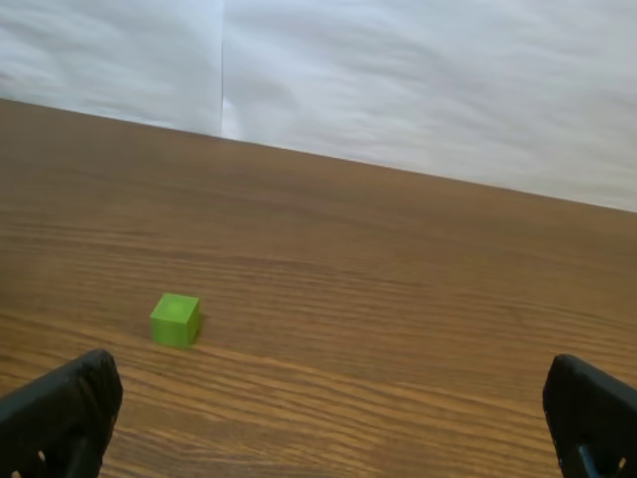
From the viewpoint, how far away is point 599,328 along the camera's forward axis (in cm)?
39.1

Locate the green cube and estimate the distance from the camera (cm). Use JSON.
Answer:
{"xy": [174, 320], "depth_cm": 30.5}

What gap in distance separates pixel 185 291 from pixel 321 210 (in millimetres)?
199

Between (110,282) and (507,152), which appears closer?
(110,282)

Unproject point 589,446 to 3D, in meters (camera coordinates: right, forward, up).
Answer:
(0.053, 0.082, -0.040)

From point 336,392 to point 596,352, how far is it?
236 mm

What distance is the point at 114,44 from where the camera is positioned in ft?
1.970

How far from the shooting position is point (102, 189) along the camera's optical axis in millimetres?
486

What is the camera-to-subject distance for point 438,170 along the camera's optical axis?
63.3 cm

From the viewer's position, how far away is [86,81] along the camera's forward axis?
0.636 meters

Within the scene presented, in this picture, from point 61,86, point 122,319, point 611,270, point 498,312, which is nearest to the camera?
point 122,319

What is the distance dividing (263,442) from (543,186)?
1.798 feet

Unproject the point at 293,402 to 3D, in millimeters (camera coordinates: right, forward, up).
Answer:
(-16, 284, -108)

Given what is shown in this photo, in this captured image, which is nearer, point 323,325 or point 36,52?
point 323,325

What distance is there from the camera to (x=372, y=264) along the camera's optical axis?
43.0 centimetres

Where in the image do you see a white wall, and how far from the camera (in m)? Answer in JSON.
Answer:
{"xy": [465, 80], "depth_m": 0.559}

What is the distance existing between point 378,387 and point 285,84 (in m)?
0.439

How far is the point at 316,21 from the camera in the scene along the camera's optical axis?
54.8cm

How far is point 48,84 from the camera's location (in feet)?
2.121
